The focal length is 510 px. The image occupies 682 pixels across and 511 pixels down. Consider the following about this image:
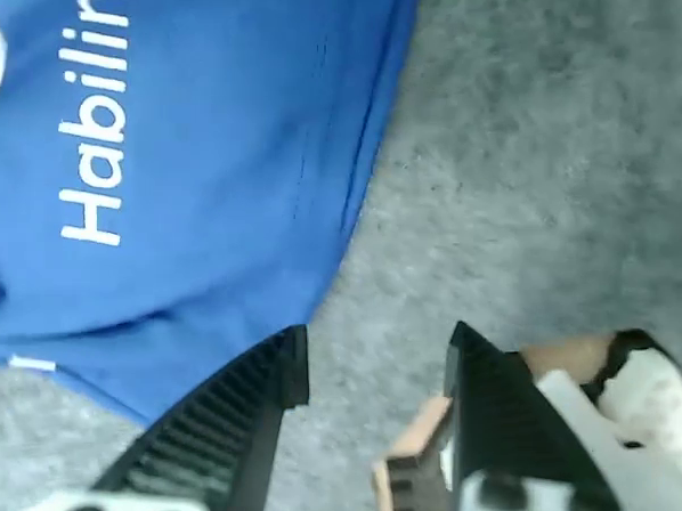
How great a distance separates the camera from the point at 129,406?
8.18 inches

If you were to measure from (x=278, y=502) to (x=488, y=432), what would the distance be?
17.5 centimetres

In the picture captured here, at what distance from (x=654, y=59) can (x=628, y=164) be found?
0.03m

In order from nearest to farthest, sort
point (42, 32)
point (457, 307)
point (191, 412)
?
point (191, 412) → point (42, 32) → point (457, 307)

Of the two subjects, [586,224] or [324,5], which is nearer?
[324,5]

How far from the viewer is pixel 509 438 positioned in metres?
0.09

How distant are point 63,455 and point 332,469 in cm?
11.4

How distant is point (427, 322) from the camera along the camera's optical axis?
0.20 m

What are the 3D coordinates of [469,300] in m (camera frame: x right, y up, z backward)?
(0.048, -0.017, -0.194)

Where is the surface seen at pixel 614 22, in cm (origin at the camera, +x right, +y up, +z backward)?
(8.4, 7.2, -16.0)

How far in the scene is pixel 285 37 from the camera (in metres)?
0.15

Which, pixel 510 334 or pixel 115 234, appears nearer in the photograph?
pixel 115 234

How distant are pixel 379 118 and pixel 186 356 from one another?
0.378ft

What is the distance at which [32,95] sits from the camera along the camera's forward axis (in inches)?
6.19

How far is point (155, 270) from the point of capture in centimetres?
18.3

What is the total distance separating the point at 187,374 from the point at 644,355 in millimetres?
181

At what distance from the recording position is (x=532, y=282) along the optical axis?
19.3 cm

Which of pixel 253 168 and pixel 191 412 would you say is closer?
pixel 191 412

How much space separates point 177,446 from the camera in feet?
0.29

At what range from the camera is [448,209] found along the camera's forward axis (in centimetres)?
18.1

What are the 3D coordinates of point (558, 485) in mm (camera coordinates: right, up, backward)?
(32, -34, -78)

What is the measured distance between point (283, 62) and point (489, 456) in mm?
124

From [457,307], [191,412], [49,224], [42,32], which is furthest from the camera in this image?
[457,307]
